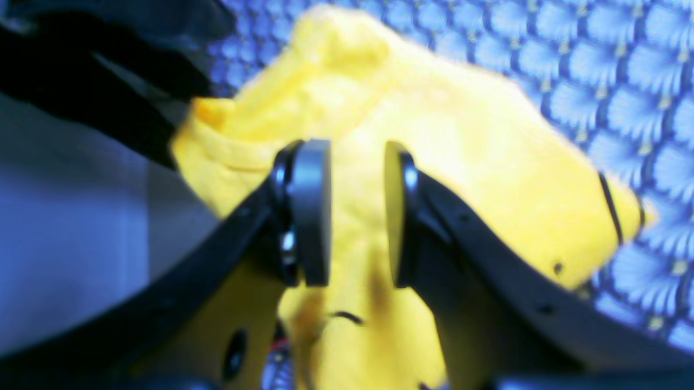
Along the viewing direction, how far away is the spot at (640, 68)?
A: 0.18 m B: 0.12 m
A
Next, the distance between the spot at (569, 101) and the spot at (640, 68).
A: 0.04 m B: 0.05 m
A
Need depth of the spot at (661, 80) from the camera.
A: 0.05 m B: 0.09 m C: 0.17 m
C
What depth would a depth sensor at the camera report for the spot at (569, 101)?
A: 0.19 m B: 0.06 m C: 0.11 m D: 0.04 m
A
